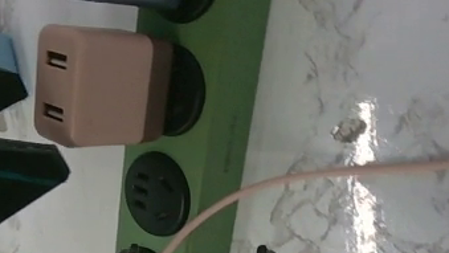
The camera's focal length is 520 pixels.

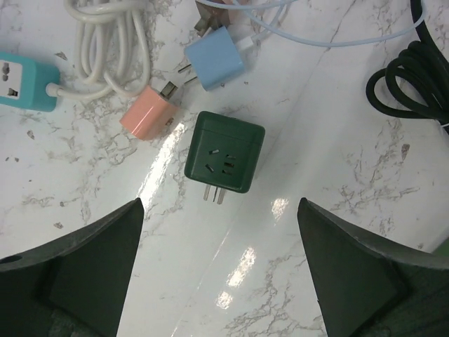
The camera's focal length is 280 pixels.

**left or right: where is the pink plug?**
left

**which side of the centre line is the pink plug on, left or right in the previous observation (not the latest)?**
left

